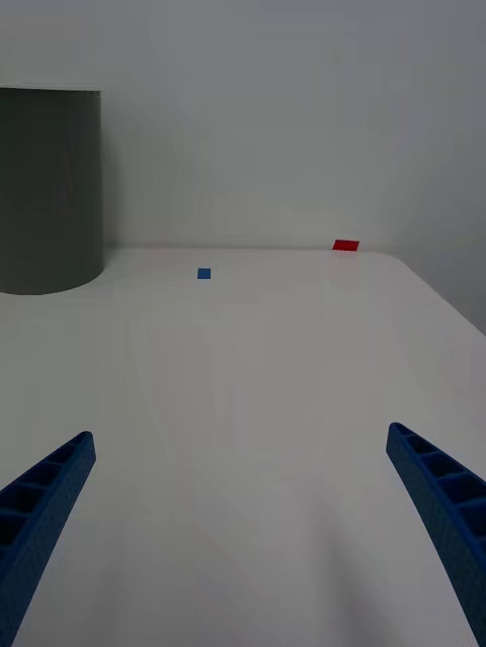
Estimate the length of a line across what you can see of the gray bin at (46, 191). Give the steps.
True size ≈ 22.7 cm
Edge pixels: (52, 90), (52, 292)
Apparent size = 292 − 90 = 202 px
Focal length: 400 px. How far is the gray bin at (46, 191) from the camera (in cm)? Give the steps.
Depth = focal length × true size / apparent size = 400 × 22.7 / 202 = 45.0 cm
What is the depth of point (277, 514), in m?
0.26
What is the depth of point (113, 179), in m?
0.60
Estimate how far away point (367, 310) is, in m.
0.51
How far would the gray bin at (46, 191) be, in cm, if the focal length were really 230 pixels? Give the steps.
Depth = focal length × true size / apparent size = 230 × 22.7 / 202 = 25.8 cm
